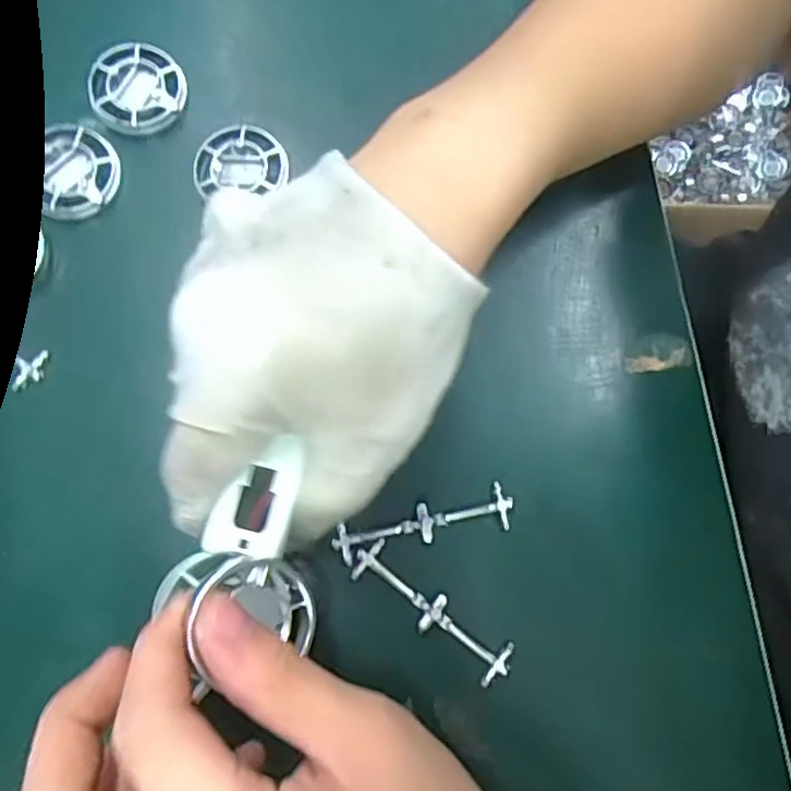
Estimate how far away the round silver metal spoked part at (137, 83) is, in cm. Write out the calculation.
Edges: (86, 89), (188, 89)
True size ≈ 4.3 cm
Size in the image = 188 − 86 = 102 px
Focal length ≈ 690 px
Distance from the camera = focal length × true size / size in the image = 690 × 4.3 / 102 = 29.1 cm
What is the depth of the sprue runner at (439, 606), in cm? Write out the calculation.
Edges: (361, 547), (508, 675)
True size ≈ 7.5 cm
Size in the image = √((508 − 361)² + (675 − 547)²) = 195 px
Distance from the camera = focal length × true size / size in the image = 690 × 7.5 / 195 = 26.5 cm
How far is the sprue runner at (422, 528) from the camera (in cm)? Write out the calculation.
Edges: (334, 550), (513, 500)
True size ≈ 7.4 cm
Size in the image = √((513 − 334)² + (550 − 500)²) = 186 px
Distance from the camera = focal length × true size / size in the image = 690 × 7.4 / 186 = 27.5 cm
